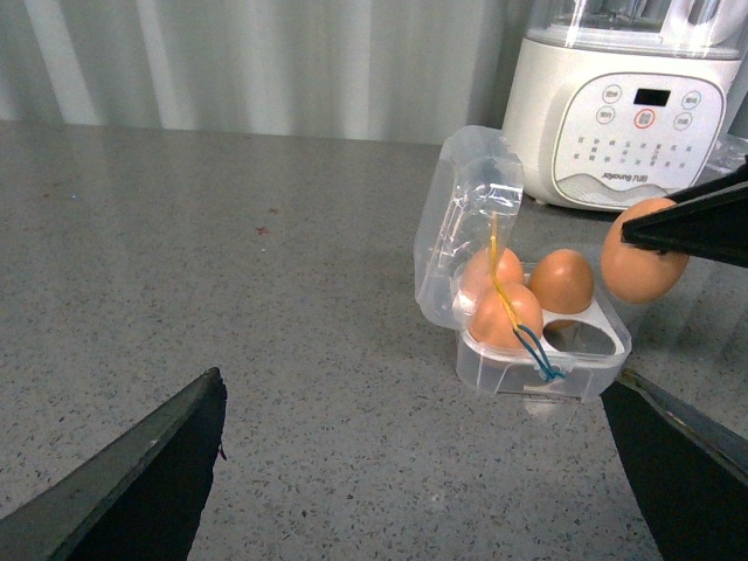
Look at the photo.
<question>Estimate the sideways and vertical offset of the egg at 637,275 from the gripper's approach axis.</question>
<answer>13.4 cm right, 5.0 cm down.</answer>
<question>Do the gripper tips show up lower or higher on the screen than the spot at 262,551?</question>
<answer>Higher.</answer>
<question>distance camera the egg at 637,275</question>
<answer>25.1 cm.</answer>
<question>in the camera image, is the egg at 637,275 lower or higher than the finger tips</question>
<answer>Higher.</answer>
